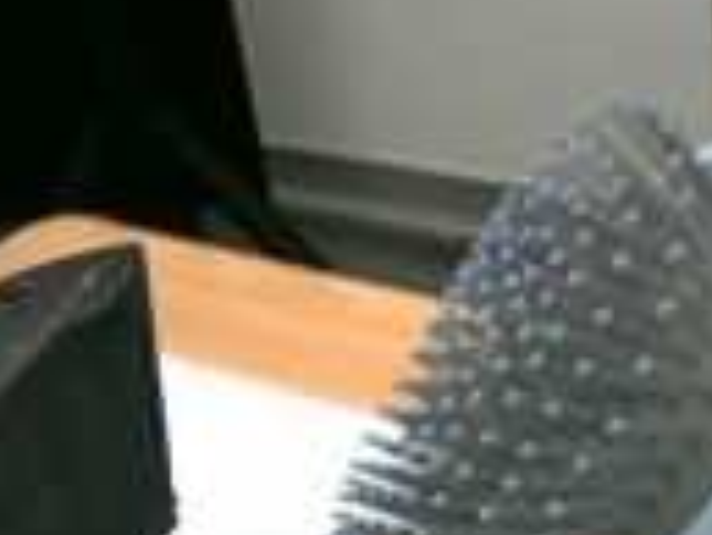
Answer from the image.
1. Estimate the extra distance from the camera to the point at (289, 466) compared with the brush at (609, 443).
~11 in
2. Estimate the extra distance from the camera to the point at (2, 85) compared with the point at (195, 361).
~43 in
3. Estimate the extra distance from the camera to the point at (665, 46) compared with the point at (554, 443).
~50 in
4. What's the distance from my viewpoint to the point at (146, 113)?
~63 in
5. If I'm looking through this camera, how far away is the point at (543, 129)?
~63 in
